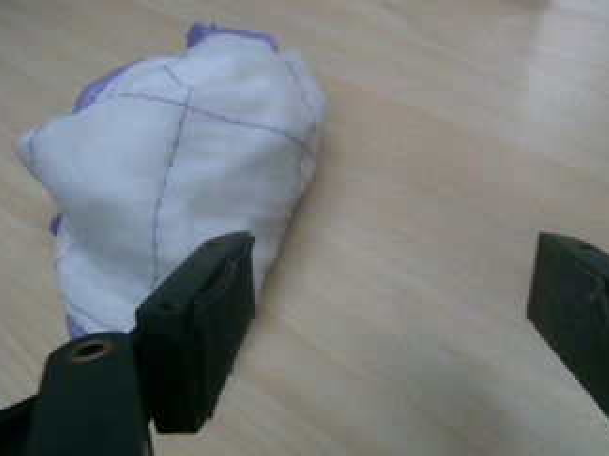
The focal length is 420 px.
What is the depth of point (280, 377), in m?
0.135
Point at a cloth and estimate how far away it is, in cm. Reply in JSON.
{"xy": [174, 164], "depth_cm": 13.2}
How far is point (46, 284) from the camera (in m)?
0.160
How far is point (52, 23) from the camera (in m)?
0.262
